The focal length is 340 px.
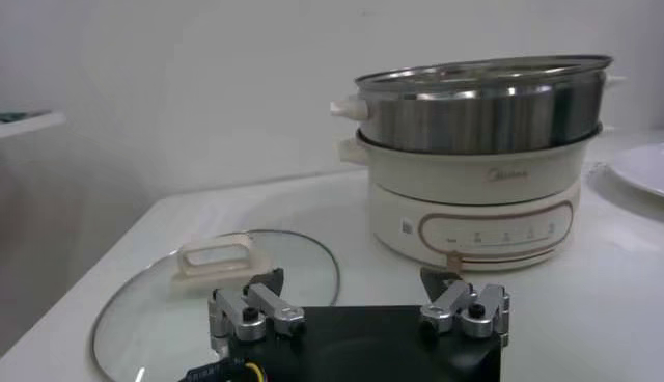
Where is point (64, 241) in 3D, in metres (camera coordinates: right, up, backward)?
(-0.628, -0.109, -0.783)

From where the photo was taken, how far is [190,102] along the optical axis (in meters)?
0.703

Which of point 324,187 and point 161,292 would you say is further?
point 324,187

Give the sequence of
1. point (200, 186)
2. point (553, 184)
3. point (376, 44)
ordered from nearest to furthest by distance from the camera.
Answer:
point (553, 184), point (376, 44), point (200, 186)

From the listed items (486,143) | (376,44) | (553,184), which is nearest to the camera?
(486,143)

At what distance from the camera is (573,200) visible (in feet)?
1.266

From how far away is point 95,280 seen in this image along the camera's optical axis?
471 millimetres

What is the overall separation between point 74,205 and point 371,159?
0.713 meters

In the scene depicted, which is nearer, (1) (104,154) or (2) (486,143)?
(2) (486,143)

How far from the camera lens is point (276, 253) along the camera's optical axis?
487 mm

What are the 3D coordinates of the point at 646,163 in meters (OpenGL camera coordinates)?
(0.570, 0.056, -0.617)

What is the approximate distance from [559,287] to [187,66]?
0.717 meters

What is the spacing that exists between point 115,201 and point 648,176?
3.414 ft

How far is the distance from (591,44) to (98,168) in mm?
1118

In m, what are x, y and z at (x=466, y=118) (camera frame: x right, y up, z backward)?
(0.126, 0.072, -0.326)

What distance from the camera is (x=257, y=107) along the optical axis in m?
0.721

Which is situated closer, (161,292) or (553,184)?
(553,184)

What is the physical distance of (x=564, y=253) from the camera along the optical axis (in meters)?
0.416

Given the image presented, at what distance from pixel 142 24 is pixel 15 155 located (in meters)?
0.394

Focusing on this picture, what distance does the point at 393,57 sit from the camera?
70.9cm

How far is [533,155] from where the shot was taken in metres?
0.329

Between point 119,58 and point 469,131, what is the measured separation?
677 mm

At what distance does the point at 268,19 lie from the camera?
2.168 ft
